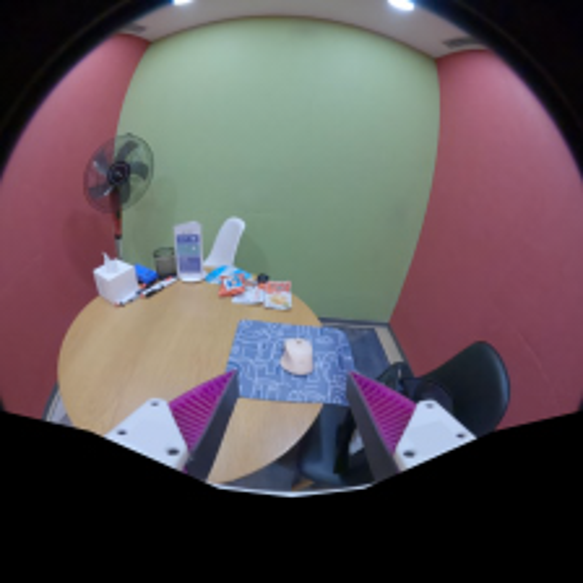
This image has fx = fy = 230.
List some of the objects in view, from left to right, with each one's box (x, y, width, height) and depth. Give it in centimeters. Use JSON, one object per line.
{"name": "white tissue box", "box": [94, 260, 44, 45], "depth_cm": 54.8}
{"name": "blue box", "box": [135, 263, 24, 21], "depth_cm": 68.1}
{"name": "white sign stand", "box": [174, 221, 32, 60], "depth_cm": 69.7}
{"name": "white chair", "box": [203, 216, 42, 52], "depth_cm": 120.8}
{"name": "snack packet", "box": [219, 273, 26, 24], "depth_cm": 72.8}
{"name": "blue patterned placemat", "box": [226, 320, 128, 86], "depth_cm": 53.1}
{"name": "snack packet", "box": [232, 286, 33, 19], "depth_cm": 72.6}
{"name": "snack packet", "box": [263, 281, 29, 29], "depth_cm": 75.0}
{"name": "beige computer mouse", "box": [281, 338, 31, 37], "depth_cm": 48.1}
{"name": "black chair", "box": [297, 403, 78, 84], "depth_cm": 54.0}

